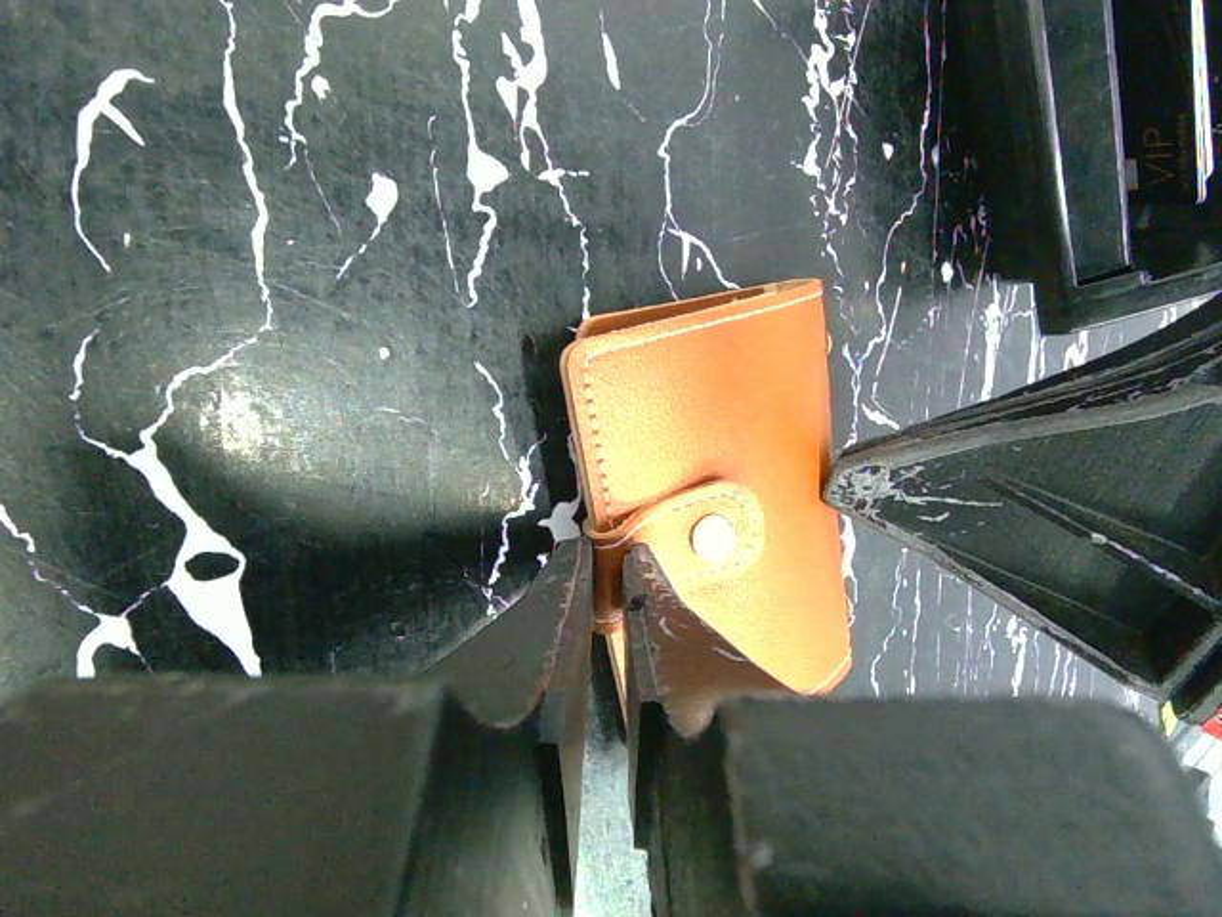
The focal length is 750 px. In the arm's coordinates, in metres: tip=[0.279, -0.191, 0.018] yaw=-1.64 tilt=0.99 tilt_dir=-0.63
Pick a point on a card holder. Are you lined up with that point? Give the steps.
Card holder: at (697, 396)
Spot straight below the gripper: (604, 562)
Gap right in the picture ~ 0.021 m
Gap up in the picture ~ 0.034 m
Picture right, in the arm's axes = (cos(yaw), sin(yaw)) = (cos(-1.64), sin(-1.64)) = (-0.069, -0.998)
Picture up, in the arm's axes = (-sin(yaw), cos(yaw)) = (0.998, -0.069)
Move = gap right * picture right + gap up * picture up = 0.021 * (-0.069, -0.998) + 0.034 * (0.998, -0.069) = (0.032, -0.023) m
New position = tip + move = (0.279, -0.191) + (0.032, -0.023) = (0.311, -0.214) m
Length of the move = sqrt(0.032**2 + (-0.023)**2) = 0.039 m
Lined up (within 0.02 m)? 0.039 >= 0.02, so no
